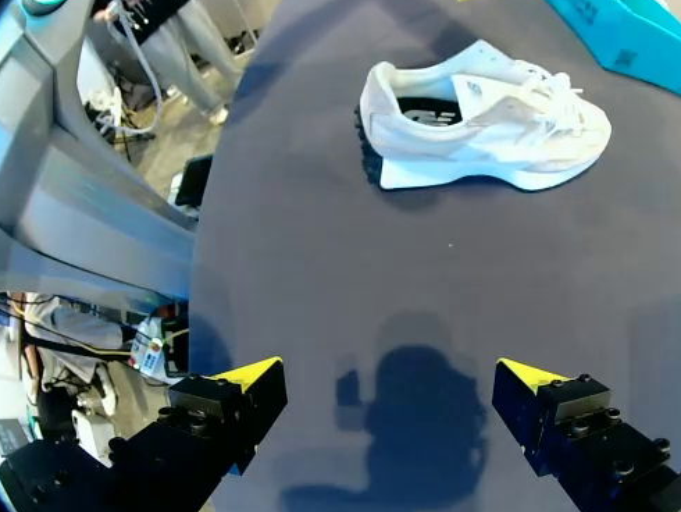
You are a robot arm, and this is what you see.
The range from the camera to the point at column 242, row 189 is 35.2 cm.
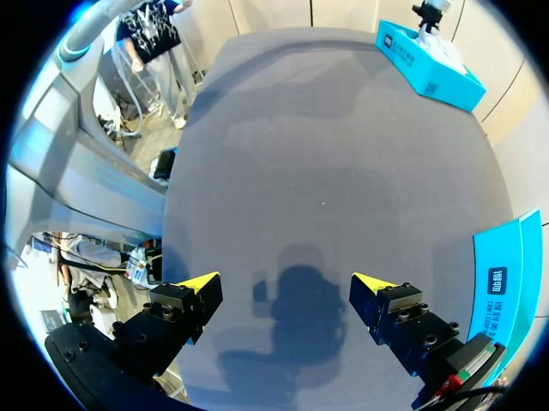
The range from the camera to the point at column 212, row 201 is 30.1 cm.
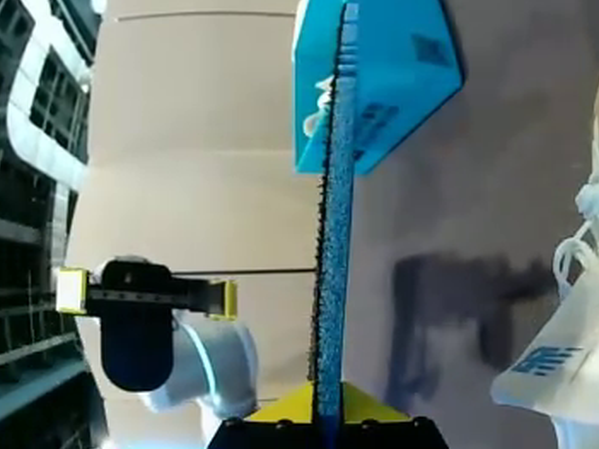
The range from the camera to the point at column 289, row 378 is 170.4 cm.
